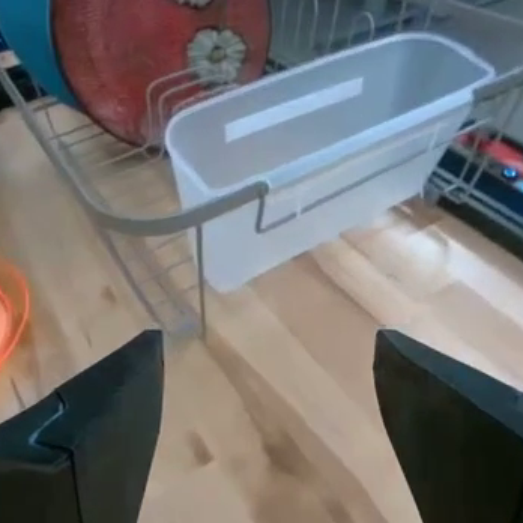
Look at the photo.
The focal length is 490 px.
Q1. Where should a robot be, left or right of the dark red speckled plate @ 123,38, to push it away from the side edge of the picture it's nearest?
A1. left

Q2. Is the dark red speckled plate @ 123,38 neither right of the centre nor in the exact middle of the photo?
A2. yes

